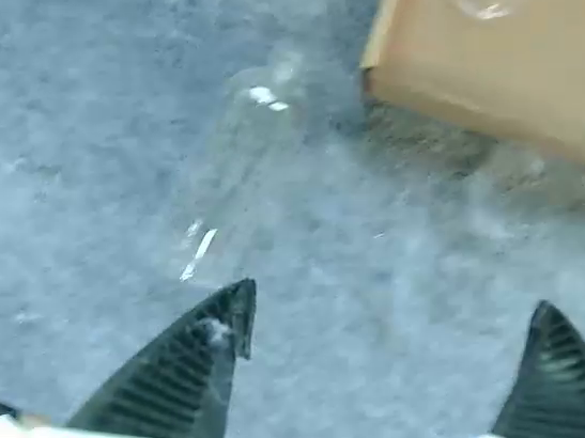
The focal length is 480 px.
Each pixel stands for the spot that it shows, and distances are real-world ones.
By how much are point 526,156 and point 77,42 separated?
0.741ft

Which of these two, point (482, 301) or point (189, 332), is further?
point (482, 301)

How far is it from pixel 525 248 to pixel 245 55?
158mm

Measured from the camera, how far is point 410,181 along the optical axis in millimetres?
220

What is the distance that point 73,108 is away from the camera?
0.815 ft

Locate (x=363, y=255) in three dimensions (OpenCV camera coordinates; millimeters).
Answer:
(33, 17, 224)

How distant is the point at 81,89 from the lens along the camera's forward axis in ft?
0.813

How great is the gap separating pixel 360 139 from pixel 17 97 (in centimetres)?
18.0

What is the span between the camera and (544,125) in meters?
0.208

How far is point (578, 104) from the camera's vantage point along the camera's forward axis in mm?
206

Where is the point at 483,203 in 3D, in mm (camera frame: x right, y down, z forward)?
(86, -7, 215)

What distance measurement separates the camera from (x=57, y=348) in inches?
9.85

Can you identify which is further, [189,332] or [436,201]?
[436,201]

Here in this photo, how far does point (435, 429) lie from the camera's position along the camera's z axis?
219 millimetres

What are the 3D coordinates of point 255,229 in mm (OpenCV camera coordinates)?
(-18, 5, 233)

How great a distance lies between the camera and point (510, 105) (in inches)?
8.28

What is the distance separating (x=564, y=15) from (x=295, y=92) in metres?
0.123

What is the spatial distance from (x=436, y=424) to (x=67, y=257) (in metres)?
0.196

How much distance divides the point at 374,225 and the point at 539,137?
0.253 ft

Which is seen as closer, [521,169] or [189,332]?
[189,332]

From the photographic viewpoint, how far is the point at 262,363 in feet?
0.761
